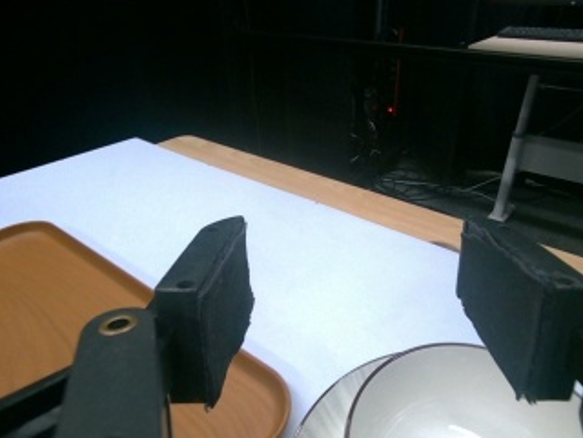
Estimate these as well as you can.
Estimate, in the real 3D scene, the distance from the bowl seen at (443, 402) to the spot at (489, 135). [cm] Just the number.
179.8
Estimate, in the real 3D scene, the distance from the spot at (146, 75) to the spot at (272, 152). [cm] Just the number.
60.9
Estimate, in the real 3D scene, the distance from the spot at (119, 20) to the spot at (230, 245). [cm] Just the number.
130.3
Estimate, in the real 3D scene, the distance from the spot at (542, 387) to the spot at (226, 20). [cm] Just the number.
157.0
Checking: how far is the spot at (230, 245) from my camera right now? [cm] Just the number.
8.6
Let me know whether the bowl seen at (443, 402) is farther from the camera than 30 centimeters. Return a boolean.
False
